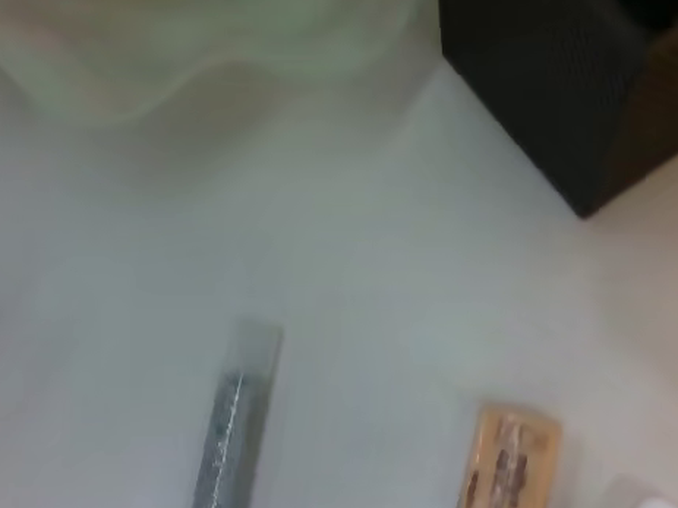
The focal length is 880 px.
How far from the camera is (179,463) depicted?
26.1 cm

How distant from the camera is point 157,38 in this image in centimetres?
30.1

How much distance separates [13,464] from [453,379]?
0.445 ft

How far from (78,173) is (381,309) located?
11.2 centimetres

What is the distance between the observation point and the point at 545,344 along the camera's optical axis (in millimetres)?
255

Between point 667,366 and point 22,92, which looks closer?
point 667,366

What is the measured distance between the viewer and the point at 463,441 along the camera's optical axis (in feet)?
0.822

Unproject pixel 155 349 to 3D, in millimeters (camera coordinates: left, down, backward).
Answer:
(56, 29, -272)

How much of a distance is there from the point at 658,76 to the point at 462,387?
4.21 inches

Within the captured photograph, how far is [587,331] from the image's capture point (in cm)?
25.4

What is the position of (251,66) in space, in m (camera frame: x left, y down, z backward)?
(0.029, -0.062, -0.296)

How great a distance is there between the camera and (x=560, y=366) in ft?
0.828

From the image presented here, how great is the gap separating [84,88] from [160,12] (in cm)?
5.4

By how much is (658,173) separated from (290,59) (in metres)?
0.120

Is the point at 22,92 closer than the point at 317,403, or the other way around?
the point at 317,403

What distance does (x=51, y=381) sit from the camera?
0.274m

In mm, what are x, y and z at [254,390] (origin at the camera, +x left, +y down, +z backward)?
(25, 41, -263)

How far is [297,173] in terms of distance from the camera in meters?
0.282

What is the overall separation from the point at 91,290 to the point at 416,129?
0.376 ft

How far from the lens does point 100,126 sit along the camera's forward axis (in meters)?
0.298

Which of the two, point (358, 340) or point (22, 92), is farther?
point (22, 92)
